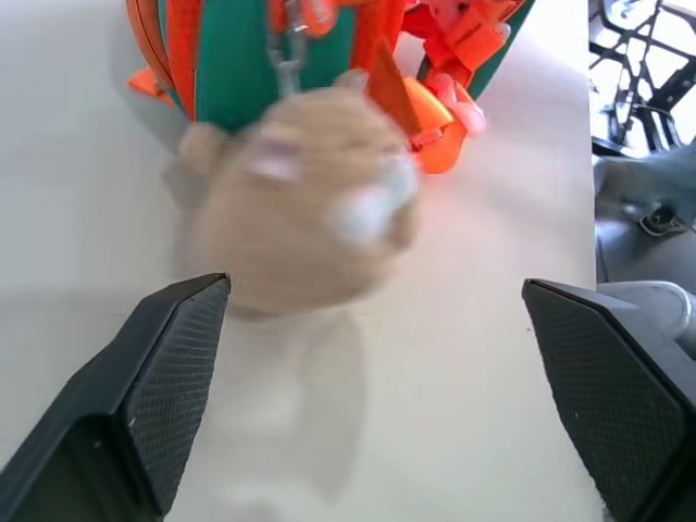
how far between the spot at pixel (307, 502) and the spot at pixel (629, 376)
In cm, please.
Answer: 12.5 centimeters
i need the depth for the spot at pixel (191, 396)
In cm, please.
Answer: 7.8 centimeters
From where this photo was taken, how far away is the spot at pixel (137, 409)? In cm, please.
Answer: 6.0 centimeters
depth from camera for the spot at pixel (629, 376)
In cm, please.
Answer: 6.6 centimeters
